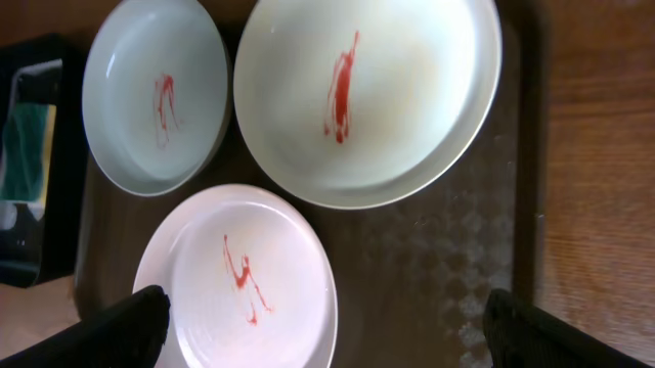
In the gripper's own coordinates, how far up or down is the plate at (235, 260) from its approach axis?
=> It's 10.6 cm down in the gripper's frame.
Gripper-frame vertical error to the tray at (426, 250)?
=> Shift 6.4 cm down.
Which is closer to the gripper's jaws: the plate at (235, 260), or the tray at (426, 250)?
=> The tray is the closer one.
